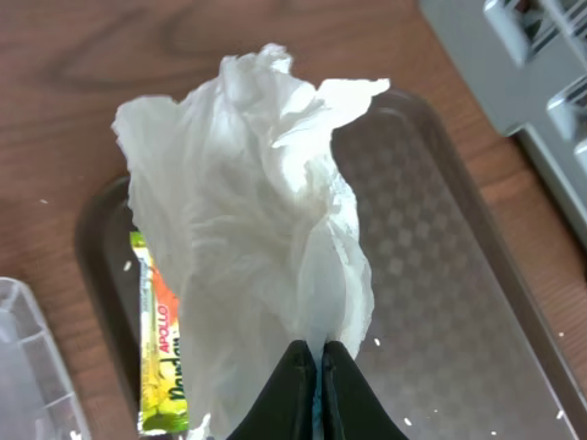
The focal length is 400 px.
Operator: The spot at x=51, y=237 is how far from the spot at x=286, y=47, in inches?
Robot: 9.6 inches.
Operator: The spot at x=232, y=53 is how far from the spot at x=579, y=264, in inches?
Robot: 13.9 inches.
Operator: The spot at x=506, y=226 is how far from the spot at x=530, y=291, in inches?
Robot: 2.2 inches.
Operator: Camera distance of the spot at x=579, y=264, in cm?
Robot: 33.0 centimetres.
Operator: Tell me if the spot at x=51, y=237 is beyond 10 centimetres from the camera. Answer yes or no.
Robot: Yes.
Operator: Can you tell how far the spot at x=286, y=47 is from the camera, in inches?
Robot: 13.9 inches.
